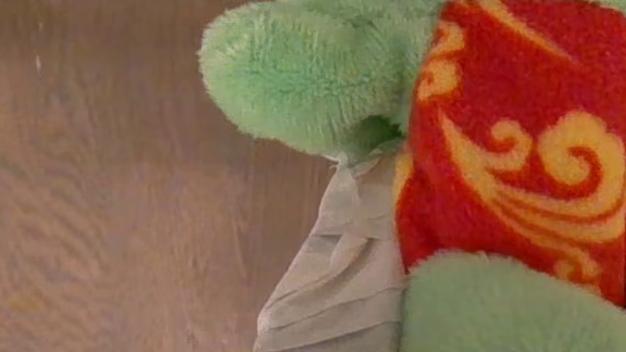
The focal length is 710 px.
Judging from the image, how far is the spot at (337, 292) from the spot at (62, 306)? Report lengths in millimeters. 687
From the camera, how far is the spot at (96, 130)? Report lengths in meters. 0.691
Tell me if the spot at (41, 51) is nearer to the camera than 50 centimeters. no
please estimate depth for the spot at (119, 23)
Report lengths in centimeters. 67.2
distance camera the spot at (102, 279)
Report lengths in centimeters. 71.9
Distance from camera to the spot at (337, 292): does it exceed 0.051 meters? yes
